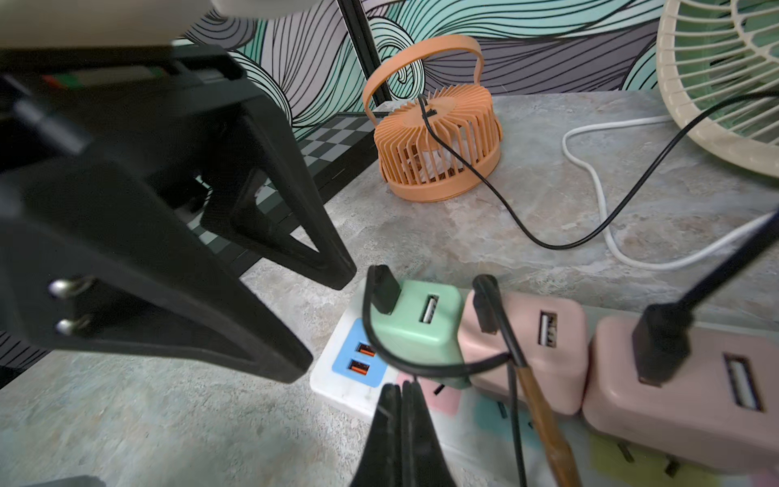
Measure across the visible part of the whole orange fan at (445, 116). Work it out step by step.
True size ≈ 12.5 cm
Edges: (374, 135), (492, 104)
Apparent size = sqrt((492 - 374)^2 + (135 - 104)^2) = 122 px
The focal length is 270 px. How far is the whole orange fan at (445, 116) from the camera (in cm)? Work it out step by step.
Distance from the camera = focal length * true size / apparent size = 270 * 12.5 / 122 = 27.7 cm
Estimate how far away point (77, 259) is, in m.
0.061
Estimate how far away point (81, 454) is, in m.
0.231
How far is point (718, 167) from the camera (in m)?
0.203
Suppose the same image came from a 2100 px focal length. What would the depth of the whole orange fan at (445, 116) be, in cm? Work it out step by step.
Distance from the camera = focal length * true size / apparent size = 2100 * 12.5 / 122 = 215.2 cm
